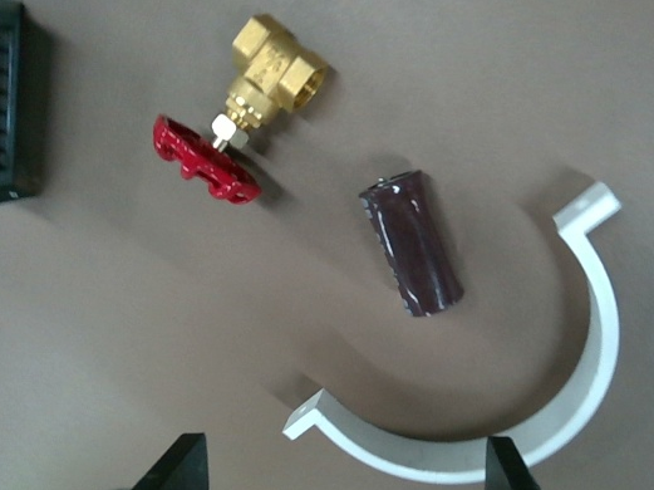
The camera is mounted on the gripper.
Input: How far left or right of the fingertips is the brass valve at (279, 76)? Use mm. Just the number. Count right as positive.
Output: -30
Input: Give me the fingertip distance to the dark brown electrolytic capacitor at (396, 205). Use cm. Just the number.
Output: 10.9
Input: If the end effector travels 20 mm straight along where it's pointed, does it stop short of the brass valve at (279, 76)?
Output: yes
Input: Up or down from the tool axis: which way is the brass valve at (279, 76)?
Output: up
